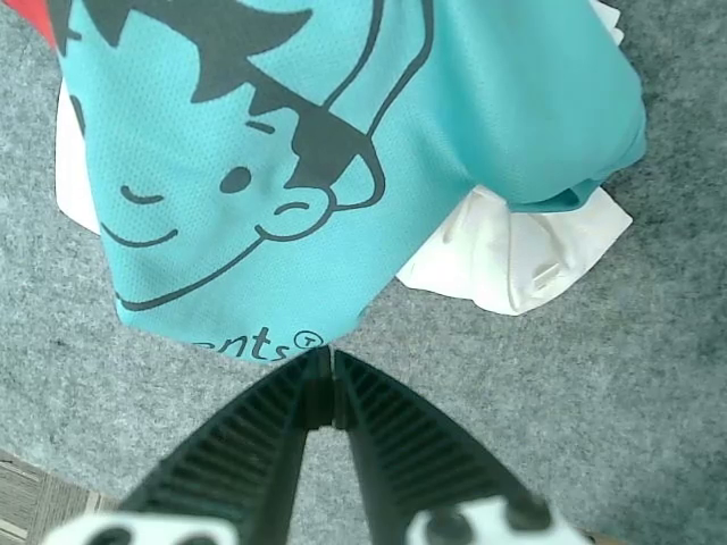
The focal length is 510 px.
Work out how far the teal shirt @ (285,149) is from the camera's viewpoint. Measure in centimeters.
14.3
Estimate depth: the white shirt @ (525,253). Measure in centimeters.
21.9
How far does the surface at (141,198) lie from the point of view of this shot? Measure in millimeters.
137
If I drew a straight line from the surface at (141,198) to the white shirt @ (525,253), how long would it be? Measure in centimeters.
15.3
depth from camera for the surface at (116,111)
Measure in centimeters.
12.2
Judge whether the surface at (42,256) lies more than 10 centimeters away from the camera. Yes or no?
Yes.
